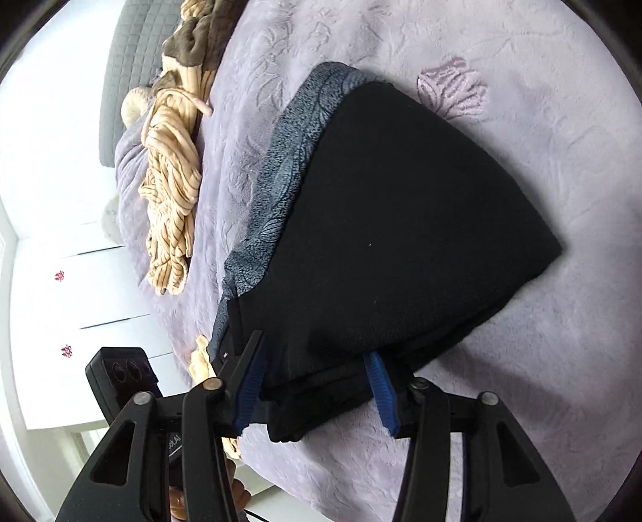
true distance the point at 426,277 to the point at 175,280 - 74.5 cm.
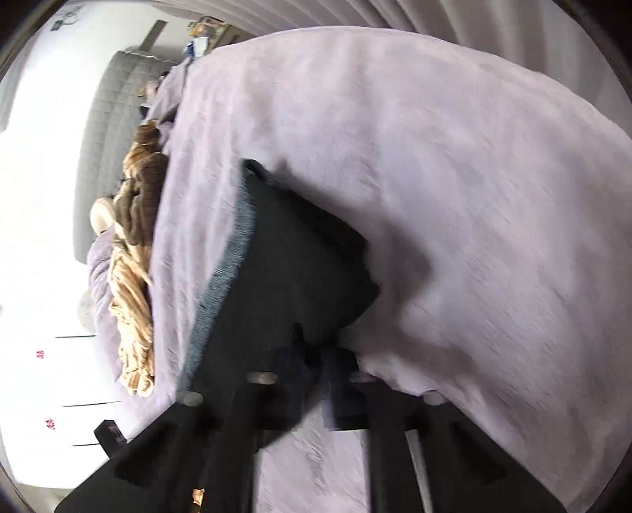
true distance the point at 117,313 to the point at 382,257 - 115.3 cm.
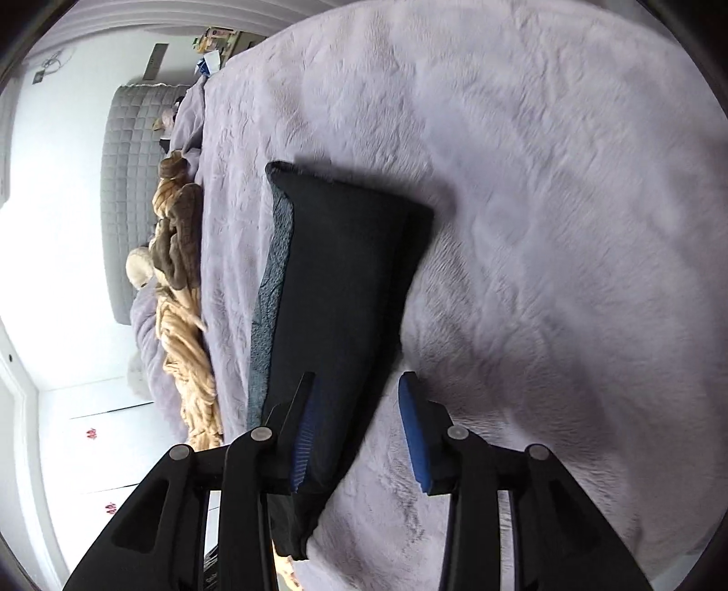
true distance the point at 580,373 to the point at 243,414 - 46.9 cm.
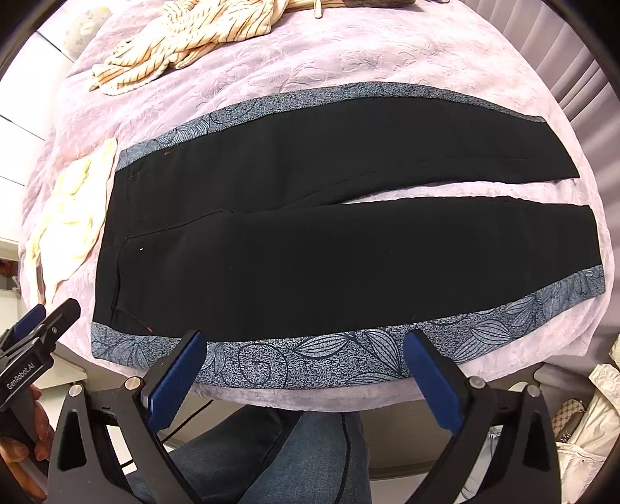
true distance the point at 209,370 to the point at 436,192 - 30.0 cm.
